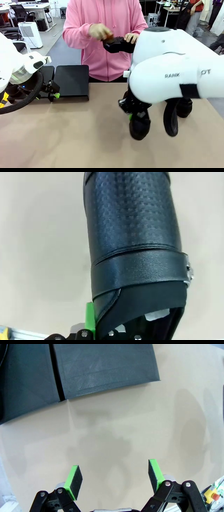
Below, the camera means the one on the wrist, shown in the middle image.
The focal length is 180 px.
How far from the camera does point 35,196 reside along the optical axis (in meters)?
0.245

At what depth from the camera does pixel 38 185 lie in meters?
0.241

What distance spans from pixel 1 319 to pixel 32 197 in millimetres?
271

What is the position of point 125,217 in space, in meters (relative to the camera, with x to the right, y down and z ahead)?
(0.008, -0.022, 0.100)

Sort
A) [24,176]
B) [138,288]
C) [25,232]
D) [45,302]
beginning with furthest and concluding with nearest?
1. [45,302]
2. [25,232]
3. [24,176]
4. [138,288]

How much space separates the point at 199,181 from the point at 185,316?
24.5 centimetres

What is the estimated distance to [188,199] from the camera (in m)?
0.250

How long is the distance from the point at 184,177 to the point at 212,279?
18.3cm

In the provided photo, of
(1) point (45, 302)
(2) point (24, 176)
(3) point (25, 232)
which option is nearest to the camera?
(2) point (24, 176)

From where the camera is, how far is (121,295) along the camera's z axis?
0.317 feet

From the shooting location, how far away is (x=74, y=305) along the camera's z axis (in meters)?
0.304

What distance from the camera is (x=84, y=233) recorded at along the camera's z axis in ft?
0.868

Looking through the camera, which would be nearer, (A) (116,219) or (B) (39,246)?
(A) (116,219)

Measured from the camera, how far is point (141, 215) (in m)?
0.099

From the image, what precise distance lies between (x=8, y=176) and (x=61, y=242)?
145 millimetres

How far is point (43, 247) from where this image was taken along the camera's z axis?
270 millimetres

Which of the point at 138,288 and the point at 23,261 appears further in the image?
the point at 23,261

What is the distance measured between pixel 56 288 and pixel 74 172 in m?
0.194

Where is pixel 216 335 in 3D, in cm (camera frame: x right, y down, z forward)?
(25.1, 18.1, 33.5)

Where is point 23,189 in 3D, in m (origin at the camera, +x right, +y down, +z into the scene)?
(-0.136, -0.106, 0.241)

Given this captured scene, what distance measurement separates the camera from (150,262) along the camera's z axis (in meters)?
0.096

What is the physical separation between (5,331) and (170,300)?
556mm

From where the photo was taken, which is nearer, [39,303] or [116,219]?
[116,219]
